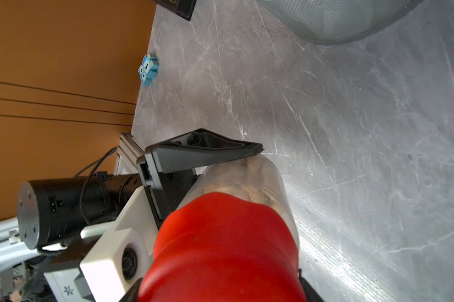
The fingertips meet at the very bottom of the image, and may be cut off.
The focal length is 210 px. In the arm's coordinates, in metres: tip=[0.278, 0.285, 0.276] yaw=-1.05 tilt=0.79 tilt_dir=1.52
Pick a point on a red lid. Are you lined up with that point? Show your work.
Red lid: at (220, 279)
Where the gripper would land if lowered vertically: (222, 289)
Error right in the picture ~ 0.016 m
Error up in the picture ~ 0.020 m
Picture right, in the arm's axes = (cos(yaw), sin(yaw)) = (cos(-1.05), sin(-1.05)) = (0.498, -0.867)
Picture up, in the arm's axes = (-sin(yaw), cos(yaw)) = (0.867, 0.498)
Move = error right * picture right + error up * picture up = 0.016 * (0.498, -0.867) + 0.020 * (0.867, 0.498) = (0.025, -0.004) m
New position = tip + move = (0.278, 0.285) + (0.025, -0.004) = (0.303, 0.281) m
Distance to move = sqrt(0.025**2 + (-0.004)**2) = 0.025 m
Lined up (within 0.02 m)? 0.025 >= 0.02, so no
